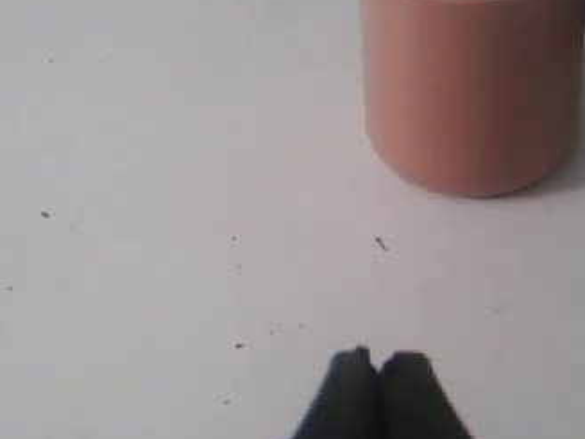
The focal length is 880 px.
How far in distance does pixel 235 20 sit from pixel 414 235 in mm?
176

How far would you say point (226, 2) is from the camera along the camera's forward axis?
0.452 metres

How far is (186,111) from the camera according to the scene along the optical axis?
0.383 m

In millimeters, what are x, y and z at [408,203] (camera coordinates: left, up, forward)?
(-44, 6, 327)

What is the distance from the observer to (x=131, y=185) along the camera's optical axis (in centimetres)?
35.1

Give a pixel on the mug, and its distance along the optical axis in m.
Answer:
[476, 38], 0.276 m

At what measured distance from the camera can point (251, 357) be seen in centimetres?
28.4

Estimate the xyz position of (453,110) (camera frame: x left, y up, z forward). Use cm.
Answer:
(-5.5, 3.8, 29.8)

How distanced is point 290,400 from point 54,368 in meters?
0.077

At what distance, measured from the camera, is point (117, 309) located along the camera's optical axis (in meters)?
0.305

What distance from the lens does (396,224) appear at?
320 mm

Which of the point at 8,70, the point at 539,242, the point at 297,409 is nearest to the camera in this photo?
the point at 297,409

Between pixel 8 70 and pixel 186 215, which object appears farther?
pixel 8 70

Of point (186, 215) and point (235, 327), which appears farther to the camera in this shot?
point (186, 215)

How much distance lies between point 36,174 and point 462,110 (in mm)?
174

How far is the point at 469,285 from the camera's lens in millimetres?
295

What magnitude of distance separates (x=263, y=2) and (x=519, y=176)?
18.8 cm

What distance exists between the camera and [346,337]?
285mm
